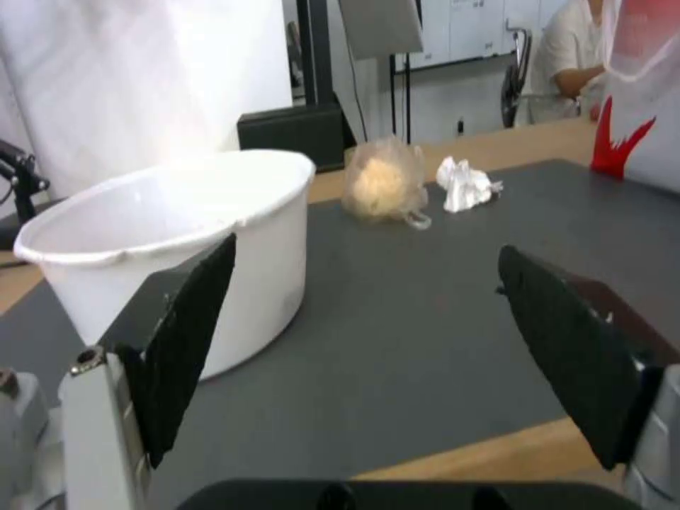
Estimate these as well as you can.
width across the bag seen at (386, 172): 10.3 cm
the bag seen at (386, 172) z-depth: 43.5 cm
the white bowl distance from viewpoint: 35.8 cm
